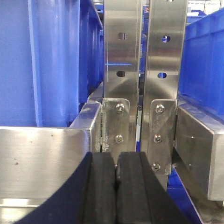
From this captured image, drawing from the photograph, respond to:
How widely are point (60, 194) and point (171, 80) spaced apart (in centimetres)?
28.5

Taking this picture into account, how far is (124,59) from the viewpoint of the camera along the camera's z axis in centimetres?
31.2

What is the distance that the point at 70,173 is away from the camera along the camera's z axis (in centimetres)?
23.1

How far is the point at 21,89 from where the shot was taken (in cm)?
23.9

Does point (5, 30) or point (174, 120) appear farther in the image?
point (174, 120)

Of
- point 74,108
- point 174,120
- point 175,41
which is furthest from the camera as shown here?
point 174,120

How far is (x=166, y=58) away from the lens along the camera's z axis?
321 millimetres

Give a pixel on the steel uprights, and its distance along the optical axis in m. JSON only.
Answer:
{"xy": [154, 60], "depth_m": 0.322}

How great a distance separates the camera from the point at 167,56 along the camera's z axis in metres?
0.32

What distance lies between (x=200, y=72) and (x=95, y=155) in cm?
41.1

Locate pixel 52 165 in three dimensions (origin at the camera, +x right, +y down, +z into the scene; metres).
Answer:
(-0.056, 0.051, 0.223)

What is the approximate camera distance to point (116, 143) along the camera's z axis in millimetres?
355

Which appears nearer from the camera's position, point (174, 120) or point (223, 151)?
point (223, 151)

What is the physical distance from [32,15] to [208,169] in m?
0.23

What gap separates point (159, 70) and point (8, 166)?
0.23 metres

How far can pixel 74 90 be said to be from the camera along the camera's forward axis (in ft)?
0.86

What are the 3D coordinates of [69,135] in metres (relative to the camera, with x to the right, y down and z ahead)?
(-0.040, 0.022, 0.218)

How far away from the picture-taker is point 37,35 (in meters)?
0.23
